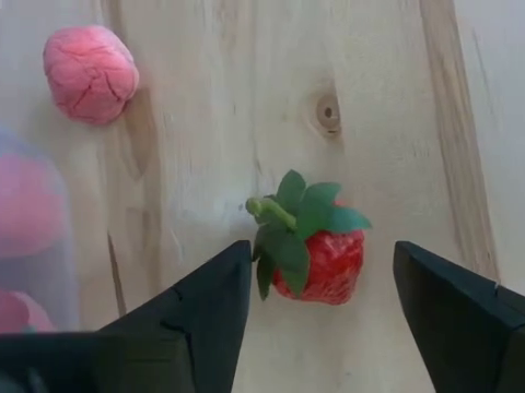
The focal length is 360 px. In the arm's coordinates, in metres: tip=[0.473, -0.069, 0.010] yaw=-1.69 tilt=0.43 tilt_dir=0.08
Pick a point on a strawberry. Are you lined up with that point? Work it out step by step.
Strawberry: pixel (307, 245)
Going straight down, the gripper lands at: (332, 256)
Offset right in the picture ≈ -0.007 m
Offset up in the picture ≈ 0.004 m
Picture right, in the arm's axes = (cos(yaw), sin(yaw)) = (cos(-1.69), sin(-1.69)) = (-0.119, -0.993)
Picture up, in the arm's axes = (-sin(yaw), cos(yaw)) = (0.993, -0.119)
Move = offset right * picture right + offset up * picture up = -0.007 * (-0.119, -0.993) + 0.004 * (0.993, -0.119) = (0.005, 0.006) m
Goal = tip + move = (0.473, -0.069) + (0.005, 0.006) = (0.478, -0.063) m
Length of the move = sqrt(0.005^2 + 0.006^2) = 0.008 m
Lined up (within 0.02 m)? 0.008 < 0.02, so yes
